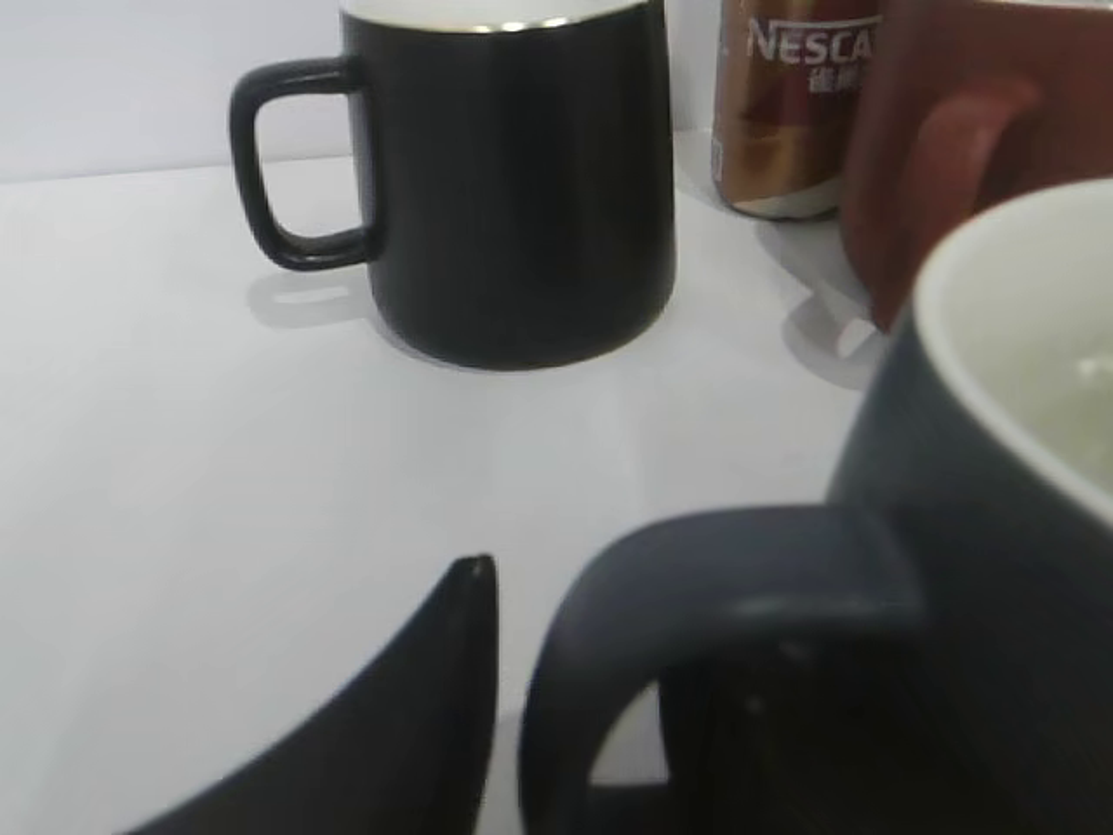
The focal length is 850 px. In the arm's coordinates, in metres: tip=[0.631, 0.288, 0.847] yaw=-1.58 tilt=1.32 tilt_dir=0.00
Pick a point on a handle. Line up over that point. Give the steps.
Handle: pixel (713, 573)
Spot straight below the gripper: (577, 740)
Error right in the picture ≈ 0.014 m
Error up in the picture ≈ -0.020 m (measured in the arm's xy plane; from this camera angle, the point appears above the landing spot)
Picture right, in the arm's axes = (cos(yaw), sin(yaw)) = (cos(-1.58), sin(-1.58)) = (-0.009, -1.000)
Picture up, in the arm's axes = (-sin(yaw), cos(yaw)) = (1.000, -0.009)
Move = error right × picture right + error up × picture up = 0.014 × (-0.009, -1.000) + (-0.020) × (1.000, -0.009) = (-0.020, -0.014) m
Goal = tip + move = (0.631, 0.288) + (-0.020, -0.014) = (0.611, 0.274) m
Distance to move = √((-0.020)² + (-0.014)²) = 0.024 m
Lined up to begin with (within 0.02 m)? 0.024 ≥ 0.02, so no
